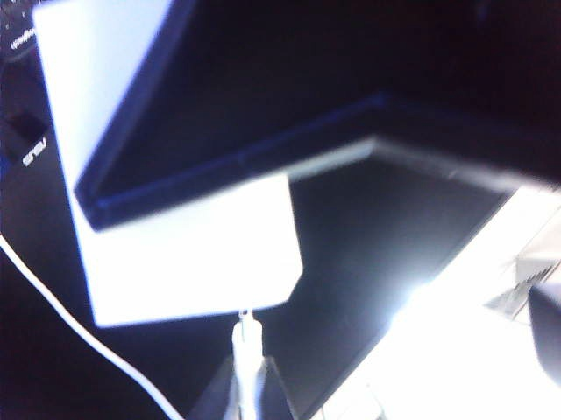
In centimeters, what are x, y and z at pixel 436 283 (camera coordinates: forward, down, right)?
(36.4, 6.8, 13.8)

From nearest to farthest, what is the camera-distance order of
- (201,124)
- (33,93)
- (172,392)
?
(201,124) → (172,392) → (33,93)

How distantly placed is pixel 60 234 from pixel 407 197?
1.050ft

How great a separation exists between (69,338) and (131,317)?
0.337 meters

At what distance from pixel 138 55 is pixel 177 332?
1.064 ft

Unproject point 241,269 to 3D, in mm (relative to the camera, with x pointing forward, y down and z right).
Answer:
(79, 12, -9)

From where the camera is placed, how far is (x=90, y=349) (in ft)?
1.188

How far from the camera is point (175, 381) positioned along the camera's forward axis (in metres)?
0.355

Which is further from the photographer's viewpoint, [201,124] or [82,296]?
[82,296]

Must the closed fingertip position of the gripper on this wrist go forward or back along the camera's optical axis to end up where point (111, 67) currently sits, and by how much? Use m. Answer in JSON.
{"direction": "back", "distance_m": 0.020}

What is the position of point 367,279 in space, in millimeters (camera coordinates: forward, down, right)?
(358, 64, 74)

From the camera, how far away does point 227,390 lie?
0.082 metres

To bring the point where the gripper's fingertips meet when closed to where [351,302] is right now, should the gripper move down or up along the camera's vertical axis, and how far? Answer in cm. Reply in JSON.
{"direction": "down", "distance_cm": 4.7}

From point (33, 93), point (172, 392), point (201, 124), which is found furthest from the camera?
point (33, 93)

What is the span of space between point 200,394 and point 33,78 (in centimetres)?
37.2

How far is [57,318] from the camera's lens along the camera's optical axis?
36.5cm

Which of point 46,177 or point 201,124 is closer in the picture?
point 201,124

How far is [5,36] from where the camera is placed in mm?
384

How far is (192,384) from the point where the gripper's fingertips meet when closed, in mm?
294

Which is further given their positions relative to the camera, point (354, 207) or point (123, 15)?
point (354, 207)

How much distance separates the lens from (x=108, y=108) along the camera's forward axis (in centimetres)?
7.7

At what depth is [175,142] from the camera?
7.0 cm

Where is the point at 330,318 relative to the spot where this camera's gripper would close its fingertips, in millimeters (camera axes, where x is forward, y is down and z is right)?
(261, 61, 49)

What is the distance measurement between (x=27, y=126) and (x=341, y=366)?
0.395 meters

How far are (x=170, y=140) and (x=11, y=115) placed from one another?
444 millimetres

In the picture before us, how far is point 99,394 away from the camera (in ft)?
1.178

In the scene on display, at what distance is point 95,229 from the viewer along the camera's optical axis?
0.260 feet
